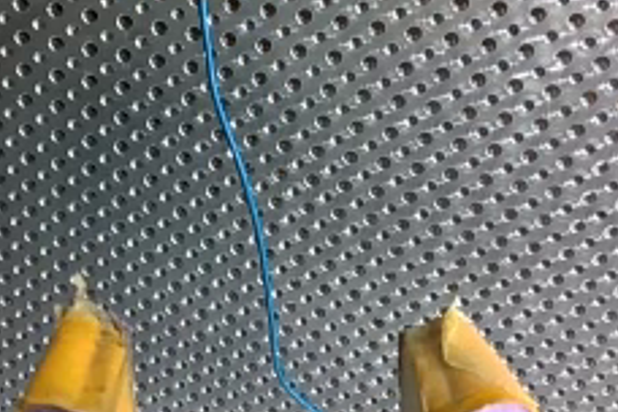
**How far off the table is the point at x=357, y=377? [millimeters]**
approximately 0 mm

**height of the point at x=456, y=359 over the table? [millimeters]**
approximately 343 mm

